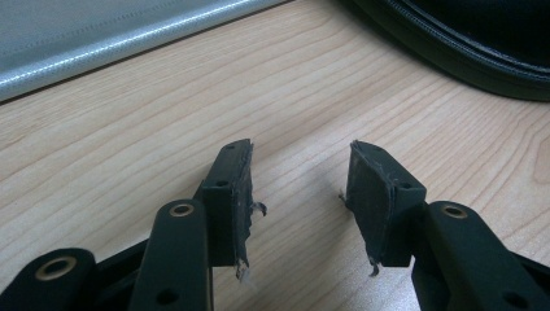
How far from point (475, 219) is point (84, 224)?
A. 12.3 centimeters
B. 6.4 centimeters
A
What depth would a depth sensor at the camera report for point (527, 117)?
A. 8.5 centimeters
B. 5.0 centimeters
C. 24.9 centimeters
D. 14.5 centimeters
D
From the camera, how far is point (201, 130)?
A. 6.7 centimeters
B. 12.6 centimeters
B
Along the viewing direction, how far away is point (475, 219)?
A. 6.5 centimeters
B. 10.1 centimeters
C. 2.6 centimeters
D. 4.1 centimeters
A
